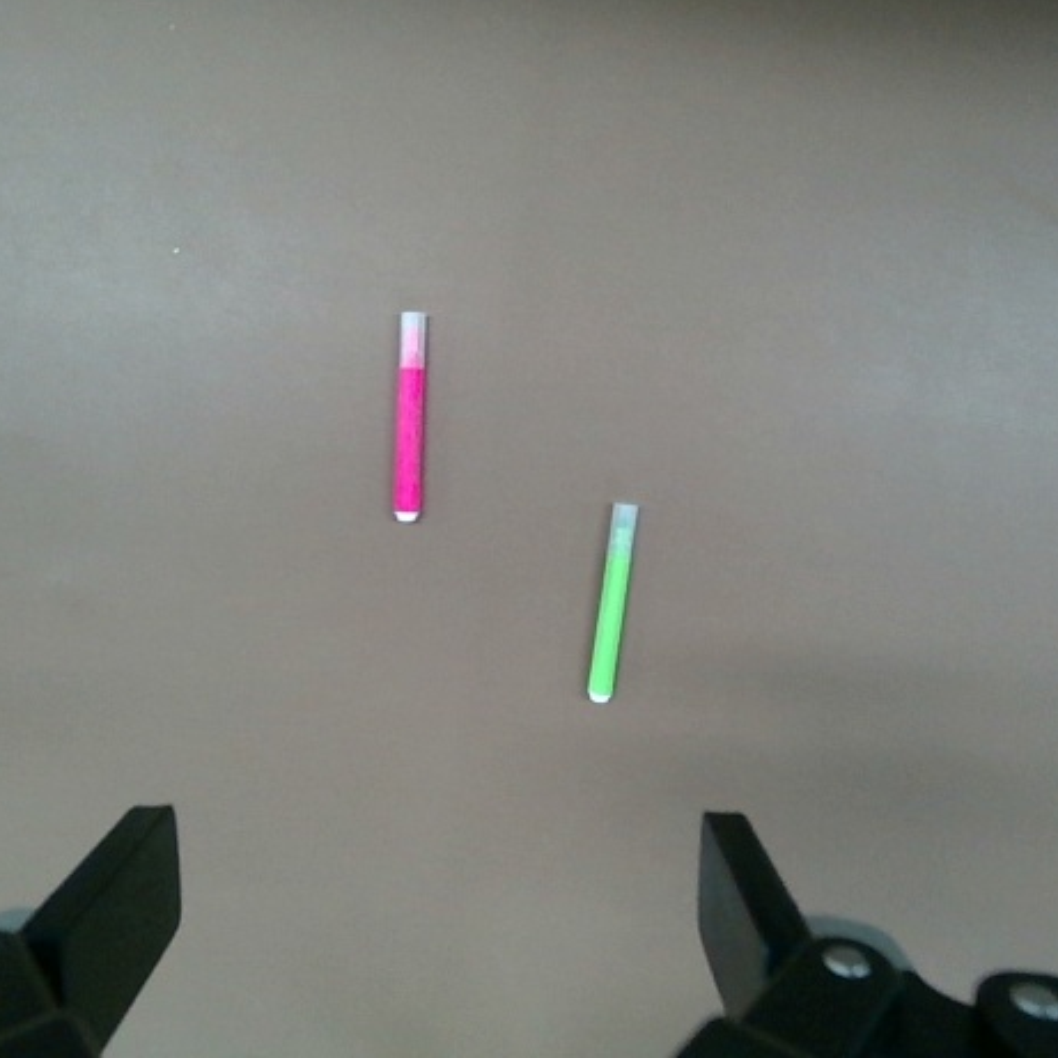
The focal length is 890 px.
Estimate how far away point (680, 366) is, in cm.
57.4
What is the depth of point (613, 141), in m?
0.559
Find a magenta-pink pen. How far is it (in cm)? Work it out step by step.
Position in the image: (414, 322)
Edges: (407, 522), (413, 313)
Apparent size = sqrt((413 - 407)**2 + (522 - 313)**2) = 209 px
Real size ~ 13.2 cm
Depth = focal length * real size / apparent size = 890 * 13.2 / 209 = 56.2 cm
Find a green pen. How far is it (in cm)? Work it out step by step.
Position in the image: (623, 519)
Edges: (598, 701), (626, 504)
Apparent size = sqrt((626 - 598)**2 + (701 - 504)**2) = 199 px
Real size ~ 13.2 cm
Depth = focal length * real size / apparent size = 890 * 13.2 / 199 = 59.0 cm
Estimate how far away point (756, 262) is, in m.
0.568
